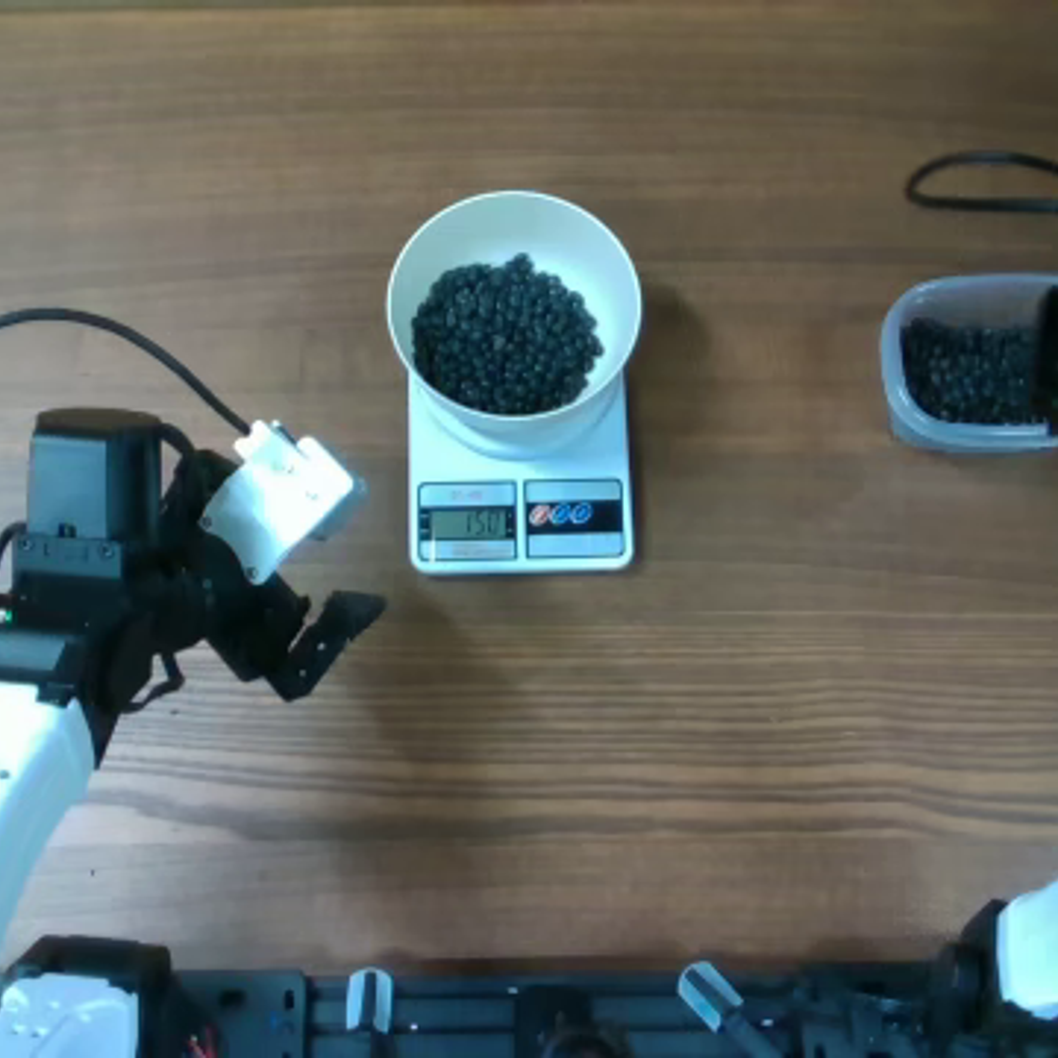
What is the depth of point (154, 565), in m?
0.667
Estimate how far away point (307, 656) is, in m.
0.729
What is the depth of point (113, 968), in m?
0.681
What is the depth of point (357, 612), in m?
0.726
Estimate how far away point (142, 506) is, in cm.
63.6
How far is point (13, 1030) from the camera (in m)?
0.613
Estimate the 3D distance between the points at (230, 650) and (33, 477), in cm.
16.8
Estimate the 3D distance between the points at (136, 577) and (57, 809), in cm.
14.0
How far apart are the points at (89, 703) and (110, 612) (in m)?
0.041
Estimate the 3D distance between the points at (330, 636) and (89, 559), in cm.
15.6
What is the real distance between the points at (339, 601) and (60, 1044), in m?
0.253
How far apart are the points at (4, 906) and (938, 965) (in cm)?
49.1
